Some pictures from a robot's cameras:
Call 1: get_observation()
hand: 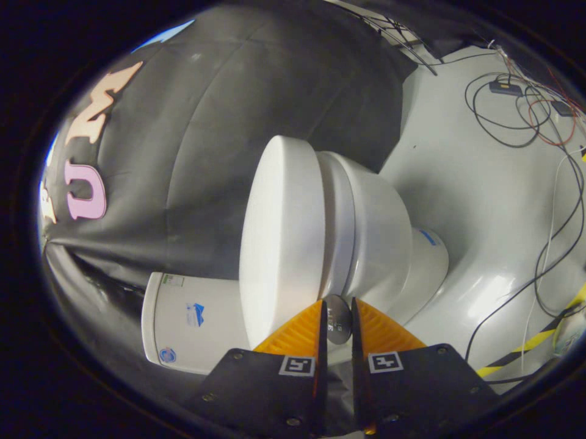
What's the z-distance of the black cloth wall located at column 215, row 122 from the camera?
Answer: ~50.1 centimeters
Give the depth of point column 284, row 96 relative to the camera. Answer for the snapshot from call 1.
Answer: ~48.5 centimeters
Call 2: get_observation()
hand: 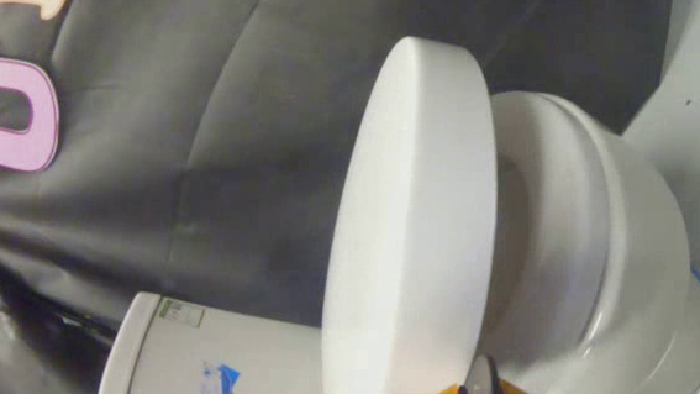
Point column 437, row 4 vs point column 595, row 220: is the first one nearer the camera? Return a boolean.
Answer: false
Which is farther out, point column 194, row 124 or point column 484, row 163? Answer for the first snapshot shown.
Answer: point column 194, row 124
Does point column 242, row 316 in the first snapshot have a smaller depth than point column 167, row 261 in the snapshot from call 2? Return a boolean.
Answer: true
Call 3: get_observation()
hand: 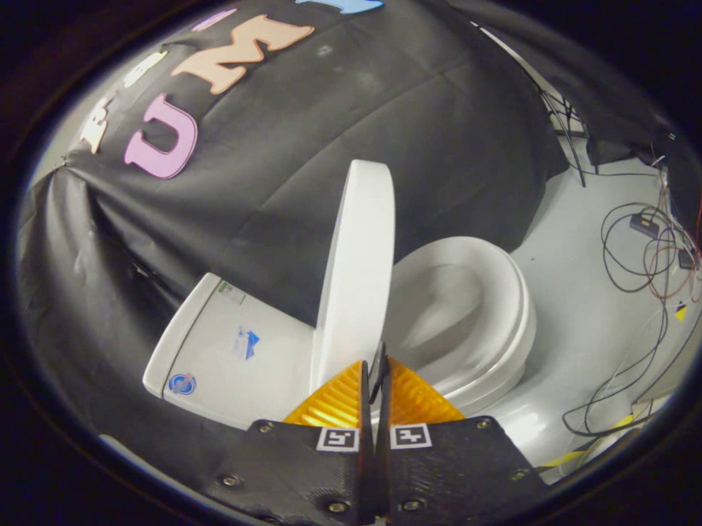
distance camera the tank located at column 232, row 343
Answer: ~40.3 centimeters
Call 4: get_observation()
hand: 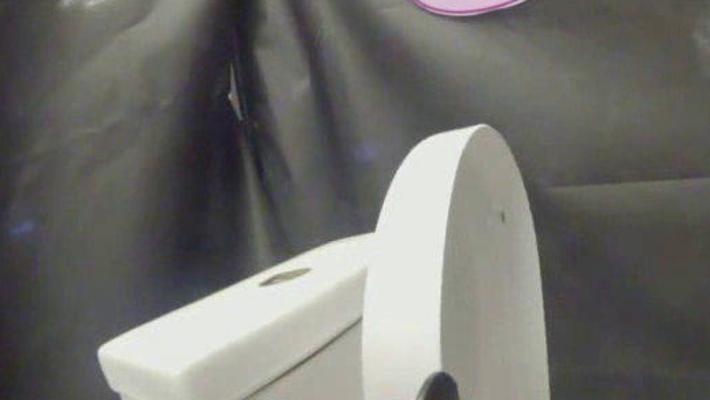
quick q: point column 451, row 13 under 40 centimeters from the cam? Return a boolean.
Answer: false
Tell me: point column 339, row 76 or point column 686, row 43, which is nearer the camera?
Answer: point column 686, row 43
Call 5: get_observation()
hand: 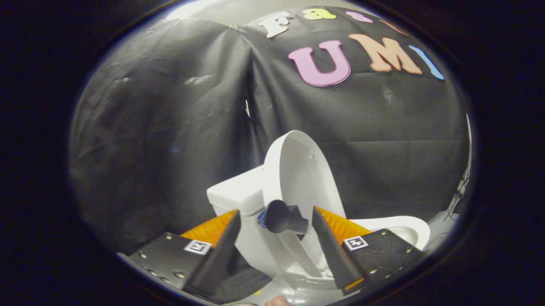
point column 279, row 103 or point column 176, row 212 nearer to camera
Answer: point column 176, row 212
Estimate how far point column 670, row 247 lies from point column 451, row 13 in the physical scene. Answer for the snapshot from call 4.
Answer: ~55.5 centimeters
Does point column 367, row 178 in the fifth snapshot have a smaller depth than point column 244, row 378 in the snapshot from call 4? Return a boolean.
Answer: false
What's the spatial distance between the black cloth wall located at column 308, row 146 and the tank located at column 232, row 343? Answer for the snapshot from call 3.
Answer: ~56.7 centimeters
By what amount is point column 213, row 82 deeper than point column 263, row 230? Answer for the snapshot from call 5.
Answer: ~32.7 centimeters
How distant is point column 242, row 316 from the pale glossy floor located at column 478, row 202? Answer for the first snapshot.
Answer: ~63.9 centimeters
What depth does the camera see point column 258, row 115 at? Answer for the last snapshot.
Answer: ~68.8 centimeters
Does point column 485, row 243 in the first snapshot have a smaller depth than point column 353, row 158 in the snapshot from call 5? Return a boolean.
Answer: true
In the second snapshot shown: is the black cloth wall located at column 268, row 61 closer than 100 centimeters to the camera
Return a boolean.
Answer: true
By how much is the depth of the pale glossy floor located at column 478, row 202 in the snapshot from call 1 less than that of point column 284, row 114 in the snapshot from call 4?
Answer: 41.6 centimeters
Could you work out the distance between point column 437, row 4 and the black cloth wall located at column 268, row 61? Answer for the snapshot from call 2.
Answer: ~27.4 centimeters
